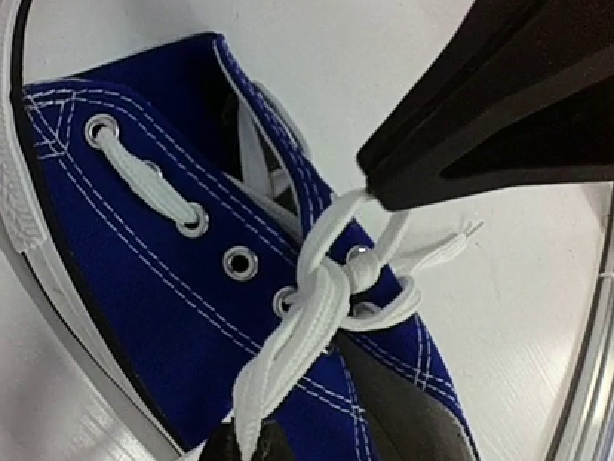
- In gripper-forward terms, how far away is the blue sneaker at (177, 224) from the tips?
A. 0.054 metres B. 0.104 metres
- A.
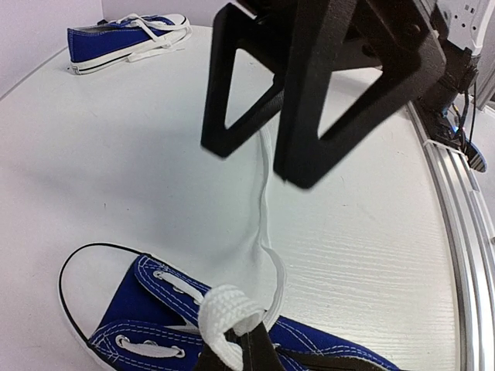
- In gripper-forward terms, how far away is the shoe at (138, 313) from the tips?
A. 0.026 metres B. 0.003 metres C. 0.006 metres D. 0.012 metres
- A.
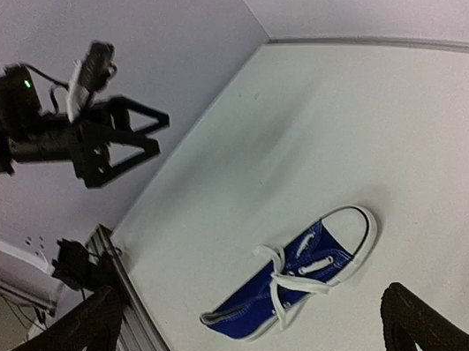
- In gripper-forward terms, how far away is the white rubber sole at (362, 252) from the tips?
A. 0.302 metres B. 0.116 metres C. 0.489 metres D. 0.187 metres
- D.
